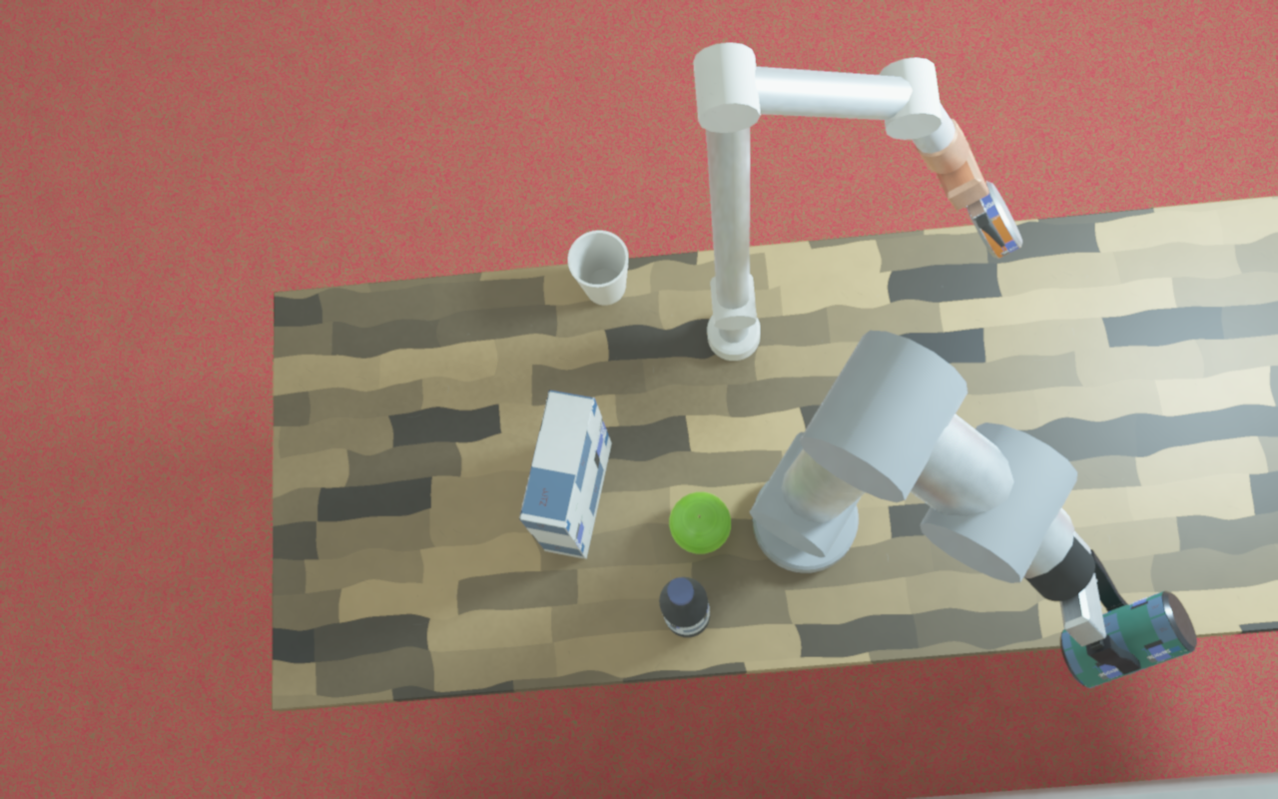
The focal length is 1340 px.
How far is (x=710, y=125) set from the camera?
121.8cm

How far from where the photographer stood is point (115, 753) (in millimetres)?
2478

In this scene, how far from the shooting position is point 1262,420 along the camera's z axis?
5.902ft

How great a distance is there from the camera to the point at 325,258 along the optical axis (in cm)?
272.7

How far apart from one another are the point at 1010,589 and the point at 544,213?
52.44 inches

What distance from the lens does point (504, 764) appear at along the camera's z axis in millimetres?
2423

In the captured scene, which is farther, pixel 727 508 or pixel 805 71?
pixel 727 508

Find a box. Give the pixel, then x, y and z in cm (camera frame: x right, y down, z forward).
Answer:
(566, 474), at (-8.7, 9.1, 161.4)

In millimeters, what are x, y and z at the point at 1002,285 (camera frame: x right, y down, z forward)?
(509, -160, 1878)

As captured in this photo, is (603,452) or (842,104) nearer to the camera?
(842,104)

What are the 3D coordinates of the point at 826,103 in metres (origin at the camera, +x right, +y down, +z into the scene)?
(0.175, -0.277, 1.257)

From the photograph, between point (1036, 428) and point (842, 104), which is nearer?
point (842, 104)

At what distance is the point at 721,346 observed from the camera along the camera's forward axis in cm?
184.6

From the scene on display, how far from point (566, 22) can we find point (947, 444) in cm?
189.9

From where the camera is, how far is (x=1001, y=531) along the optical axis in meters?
1.227

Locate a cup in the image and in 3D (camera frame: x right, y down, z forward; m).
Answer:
(600, 266), at (-0.055, -0.190, 1.916)

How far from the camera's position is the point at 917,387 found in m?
1.152

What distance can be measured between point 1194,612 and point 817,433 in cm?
84.0

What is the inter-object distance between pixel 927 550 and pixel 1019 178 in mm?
1154
